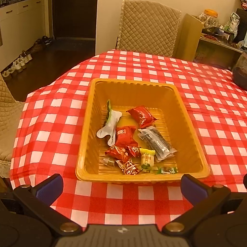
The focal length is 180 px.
The distance from the checked table seen at (x=223, y=128) to the snacks seen at (x=124, y=133) is 29.4 centimetres.
Pixel (x=39, y=70) and pixel (x=60, y=152) sit about 209.5 centimetres from each other.
Looking at pixel (x=133, y=4) and the snacks seen at (x=124, y=133), the camera sits closer to the snacks seen at (x=124, y=133).
Pixel (x=71, y=193) and pixel (x=38, y=158) are 10.4 centimetres apart.
The direct distance between pixel (x=190, y=48) and pixel (x=25, y=49) works out to 229.7 centimetres.
Looking through the camera, the checked table seen at (x=223, y=128) is about 45.3 centimetres away.
The extra depth of pixel (x=39, y=70) over pixel (x=71, y=193) is 177.5 centimetres.
The depth of pixel (x=38, y=158) is 32.8 centimetres.
